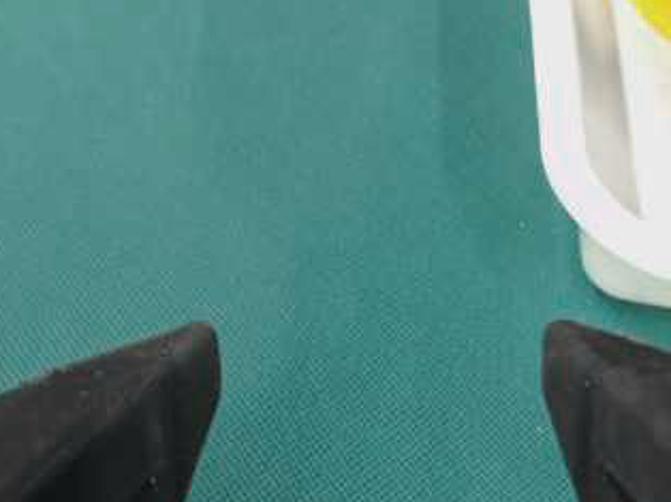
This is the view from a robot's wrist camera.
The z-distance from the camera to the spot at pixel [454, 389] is 0.29 meters.
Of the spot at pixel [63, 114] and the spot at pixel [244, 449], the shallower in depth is the spot at pixel [244, 449].
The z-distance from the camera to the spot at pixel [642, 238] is 0.28 meters.
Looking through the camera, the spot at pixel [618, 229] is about 0.28 meters away.
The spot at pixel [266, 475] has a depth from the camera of 0.27 meters.
